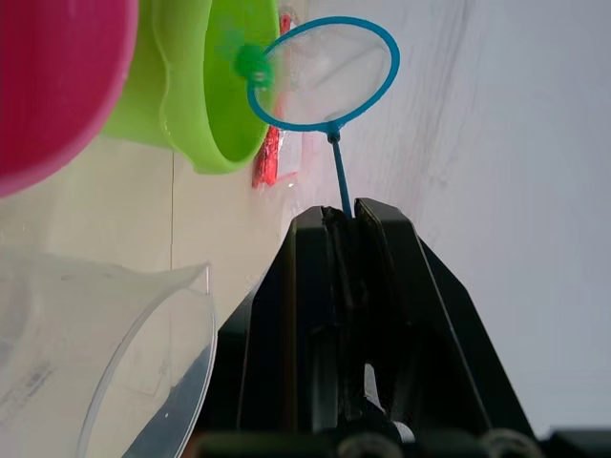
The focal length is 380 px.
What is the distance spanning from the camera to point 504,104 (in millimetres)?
587

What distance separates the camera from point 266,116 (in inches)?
6.99

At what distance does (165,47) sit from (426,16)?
1.878ft

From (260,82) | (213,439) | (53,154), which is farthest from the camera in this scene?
(260,82)

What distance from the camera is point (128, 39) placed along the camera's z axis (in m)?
0.12

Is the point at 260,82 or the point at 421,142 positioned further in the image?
the point at 421,142

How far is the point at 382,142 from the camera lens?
0.66 m

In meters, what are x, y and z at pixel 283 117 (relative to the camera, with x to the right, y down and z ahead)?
(-0.011, -0.051, 0.177)

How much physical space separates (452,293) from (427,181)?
0.63m

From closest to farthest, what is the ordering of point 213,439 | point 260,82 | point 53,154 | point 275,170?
point 213,439 → point 53,154 → point 260,82 → point 275,170

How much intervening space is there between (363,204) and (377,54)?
123 mm

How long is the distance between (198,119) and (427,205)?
55.4 cm

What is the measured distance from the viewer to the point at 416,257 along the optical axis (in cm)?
6.6

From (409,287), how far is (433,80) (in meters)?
0.64

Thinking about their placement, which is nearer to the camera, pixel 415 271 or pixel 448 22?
pixel 415 271

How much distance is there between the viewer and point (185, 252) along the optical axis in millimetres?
342

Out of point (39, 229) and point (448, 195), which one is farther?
point (448, 195)

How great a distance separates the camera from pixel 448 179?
2.089 feet

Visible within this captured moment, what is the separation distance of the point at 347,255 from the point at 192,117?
0.433ft

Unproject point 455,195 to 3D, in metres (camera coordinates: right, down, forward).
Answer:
(0.257, -0.053, 0.638)

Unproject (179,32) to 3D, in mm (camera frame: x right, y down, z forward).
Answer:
(-52, -80, 154)

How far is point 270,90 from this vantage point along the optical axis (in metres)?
0.18

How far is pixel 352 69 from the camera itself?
17.6 cm
